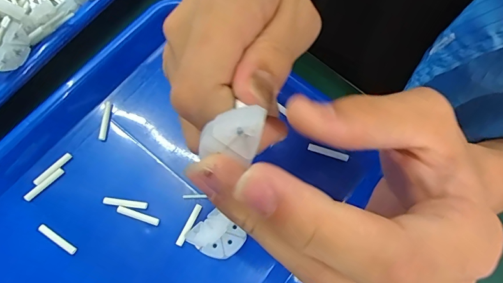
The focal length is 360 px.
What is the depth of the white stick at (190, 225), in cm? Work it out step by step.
Edge pixels: (199, 204), (177, 246)
Physical size: about 3.6 cm
Size in pixels = sqrt((199 - 177)^2 + (246 - 204)^2) = 47 px
Distance from the camera = focal length * physical size / size in pixels = 360 * 3.6 / 47 = 27.6 cm
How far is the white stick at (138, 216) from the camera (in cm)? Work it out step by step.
Edge pixels: (117, 208), (159, 223)
Physical size: about 3.4 cm
Size in pixels = sqrt((159 - 117)^2 + (223 - 208)^2) = 45 px
Distance from the camera = focal length * physical size / size in pixels = 360 * 3.4 / 45 = 27.2 cm
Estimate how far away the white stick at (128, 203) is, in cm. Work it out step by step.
Edge pixels: (102, 200), (147, 206)
Physical size: about 3.5 cm
Size in pixels = sqrt((147 - 102)^2 + (206 - 200)^2) = 45 px
Distance from the camera = focal length * physical size / size in pixels = 360 * 3.5 / 45 = 28.0 cm
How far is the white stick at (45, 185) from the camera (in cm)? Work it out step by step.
Edge pixels: (25, 200), (62, 169)
Physical size: about 3.9 cm
Size in pixels = sqrt((62 - 25)^2 + (200 - 169)^2) = 48 px
Distance from the camera = focal length * physical size / size in pixels = 360 * 3.9 / 48 = 29.2 cm
